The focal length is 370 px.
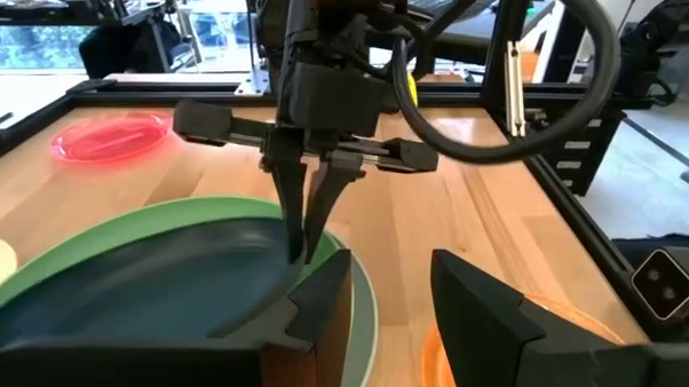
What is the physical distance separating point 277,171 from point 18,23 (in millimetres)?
2031

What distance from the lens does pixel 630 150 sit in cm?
216.2

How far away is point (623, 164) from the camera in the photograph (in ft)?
6.661

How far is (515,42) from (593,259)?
1.225ft

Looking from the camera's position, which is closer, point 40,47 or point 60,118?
point 60,118

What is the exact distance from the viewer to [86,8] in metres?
1.634

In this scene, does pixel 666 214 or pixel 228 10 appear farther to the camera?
pixel 228 10

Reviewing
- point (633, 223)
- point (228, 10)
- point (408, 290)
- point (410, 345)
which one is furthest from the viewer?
point (228, 10)

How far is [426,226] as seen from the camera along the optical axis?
15.50 inches

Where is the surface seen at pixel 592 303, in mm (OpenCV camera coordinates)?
(216, 96, 311)

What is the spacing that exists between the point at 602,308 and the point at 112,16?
2044 mm

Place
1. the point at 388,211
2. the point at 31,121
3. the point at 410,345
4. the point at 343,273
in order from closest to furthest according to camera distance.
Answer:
the point at 343,273, the point at 410,345, the point at 388,211, the point at 31,121

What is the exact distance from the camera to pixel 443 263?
0.309 ft

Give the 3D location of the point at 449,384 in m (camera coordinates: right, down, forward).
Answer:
(0.075, 0.136, 0.259)

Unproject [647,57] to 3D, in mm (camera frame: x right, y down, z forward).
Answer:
(495, -222, 587)

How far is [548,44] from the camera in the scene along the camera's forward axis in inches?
67.84

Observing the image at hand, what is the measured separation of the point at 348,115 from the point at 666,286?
0.277 meters

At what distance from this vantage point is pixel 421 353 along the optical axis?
0.279 m

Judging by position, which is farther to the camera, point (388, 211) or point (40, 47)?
point (40, 47)

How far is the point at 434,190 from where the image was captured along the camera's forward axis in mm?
447

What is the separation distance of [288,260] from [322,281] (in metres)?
0.212

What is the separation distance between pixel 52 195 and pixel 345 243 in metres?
0.357

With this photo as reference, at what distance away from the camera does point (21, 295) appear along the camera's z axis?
285mm
